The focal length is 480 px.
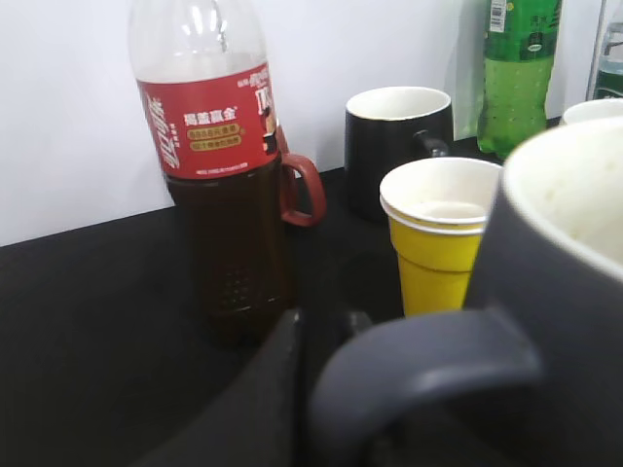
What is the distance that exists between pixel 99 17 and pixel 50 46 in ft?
0.14

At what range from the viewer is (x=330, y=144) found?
1.547ft

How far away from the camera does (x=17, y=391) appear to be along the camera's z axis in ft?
0.87

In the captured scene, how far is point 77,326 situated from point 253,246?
0.14 meters

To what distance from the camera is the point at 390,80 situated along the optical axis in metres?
0.47

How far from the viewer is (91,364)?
0.907 ft

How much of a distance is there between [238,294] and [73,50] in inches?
9.79

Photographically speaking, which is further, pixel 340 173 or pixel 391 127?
pixel 340 173

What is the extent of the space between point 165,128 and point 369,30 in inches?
11.23

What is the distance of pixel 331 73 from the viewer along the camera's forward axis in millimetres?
442

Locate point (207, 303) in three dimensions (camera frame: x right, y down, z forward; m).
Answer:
(-0.057, 0.047, 0.262)

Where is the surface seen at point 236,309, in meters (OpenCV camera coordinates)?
(-0.041, 0.050, 0.259)

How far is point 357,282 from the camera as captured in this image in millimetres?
317

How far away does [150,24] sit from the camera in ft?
0.66

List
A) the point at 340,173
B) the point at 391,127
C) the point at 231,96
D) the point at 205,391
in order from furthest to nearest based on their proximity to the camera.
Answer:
the point at 340,173 > the point at 391,127 > the point at 205,391 > the point at 231,96

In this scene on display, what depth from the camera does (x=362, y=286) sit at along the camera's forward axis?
12.30 inches

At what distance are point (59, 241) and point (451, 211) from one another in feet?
1.05

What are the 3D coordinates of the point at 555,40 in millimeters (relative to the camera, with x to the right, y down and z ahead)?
(210, -152, 416)

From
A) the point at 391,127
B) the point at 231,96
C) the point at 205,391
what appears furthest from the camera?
the point at 391,127

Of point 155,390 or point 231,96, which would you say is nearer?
point 231,96

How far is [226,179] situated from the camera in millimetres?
223

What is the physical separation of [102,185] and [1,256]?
9.6cm

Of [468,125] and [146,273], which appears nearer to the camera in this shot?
[146,273]
